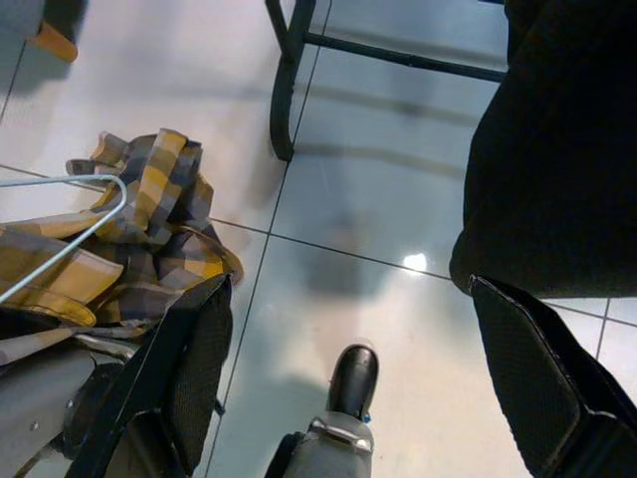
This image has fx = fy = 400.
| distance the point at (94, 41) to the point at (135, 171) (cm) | 35.6 |
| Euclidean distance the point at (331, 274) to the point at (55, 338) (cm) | 41.9 |
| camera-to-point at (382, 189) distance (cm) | 68.8 |
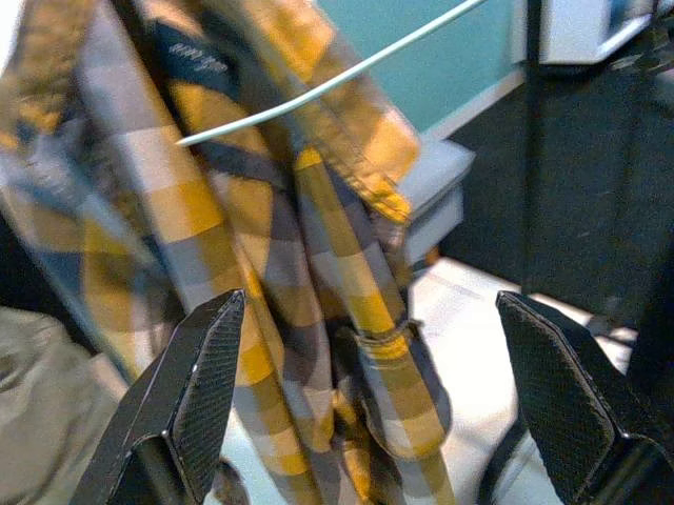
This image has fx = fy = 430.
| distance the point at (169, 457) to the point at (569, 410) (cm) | 7.1 |
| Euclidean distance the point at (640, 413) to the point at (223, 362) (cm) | 7.8 |
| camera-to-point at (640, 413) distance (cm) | 6.9 |
